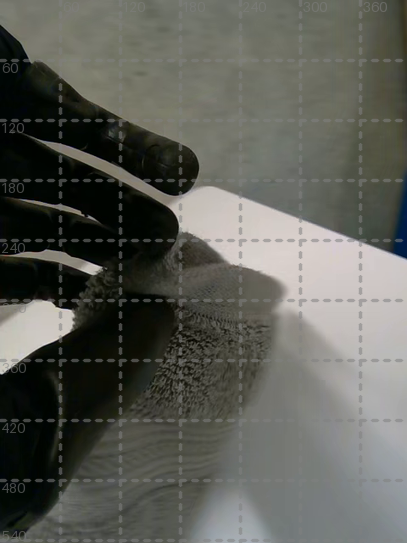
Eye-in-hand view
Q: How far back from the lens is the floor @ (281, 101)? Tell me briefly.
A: Roughly 68.1 cm.
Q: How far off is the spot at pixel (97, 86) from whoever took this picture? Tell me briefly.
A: The spot at pixel (97, 86) sits about 52.2 cm away.
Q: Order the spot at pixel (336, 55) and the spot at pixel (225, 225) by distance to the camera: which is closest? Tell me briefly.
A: The spot at pixel (225, 225).
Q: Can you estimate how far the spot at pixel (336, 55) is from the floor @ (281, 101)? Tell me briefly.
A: Close to 16.1 cm.
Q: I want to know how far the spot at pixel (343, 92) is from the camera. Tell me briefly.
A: Estimated at 74.3 cm.
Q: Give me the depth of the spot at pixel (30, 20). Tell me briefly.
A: 45.9 cm from the camera.
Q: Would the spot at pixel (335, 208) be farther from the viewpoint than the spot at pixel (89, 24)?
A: Yep.
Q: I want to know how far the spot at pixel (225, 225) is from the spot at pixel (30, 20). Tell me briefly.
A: Around 39.3 cm, point to point.
